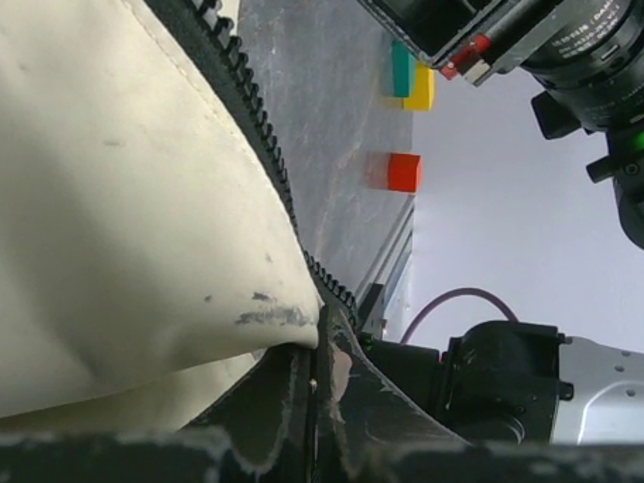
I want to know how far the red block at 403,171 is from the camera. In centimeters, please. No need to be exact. 54 cm.
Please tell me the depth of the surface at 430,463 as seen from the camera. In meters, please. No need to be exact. 0.03 m.
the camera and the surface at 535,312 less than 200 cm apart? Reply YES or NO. YES.
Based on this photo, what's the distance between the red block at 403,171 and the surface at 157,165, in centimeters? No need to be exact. 46 cm.
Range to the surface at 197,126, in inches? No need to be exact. 4 in.
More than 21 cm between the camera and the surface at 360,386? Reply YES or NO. NO.
